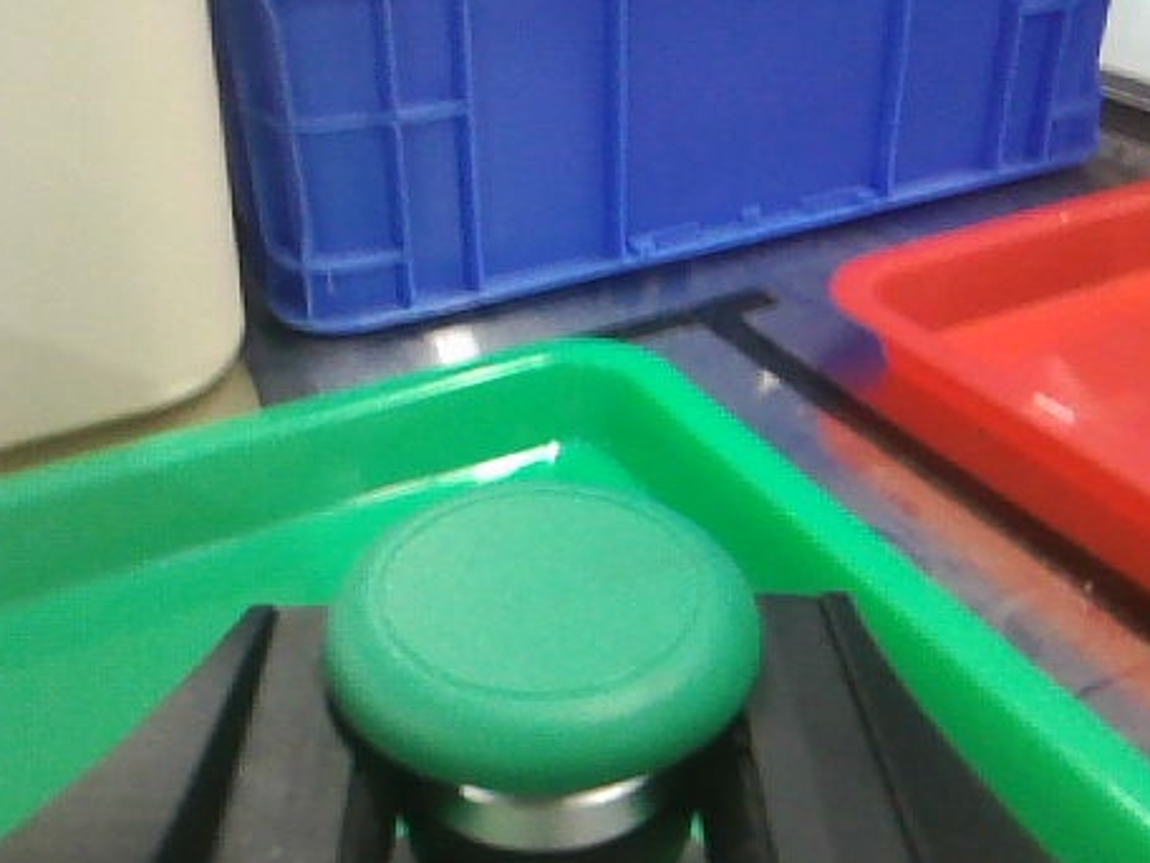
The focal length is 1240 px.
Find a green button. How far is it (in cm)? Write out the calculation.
Location: (538, 637)
Endpoints: (329, 638), (757, 638)
Apparent size = 757 - 329 = 428 px
Actual size: about 3.7 cm
Depth = focal length * actual size / apparent size = 1240 * 3.7 / 428 = 10.7 cm
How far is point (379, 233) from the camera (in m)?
0.48
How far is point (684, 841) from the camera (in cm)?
11.1
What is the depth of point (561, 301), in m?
0.52
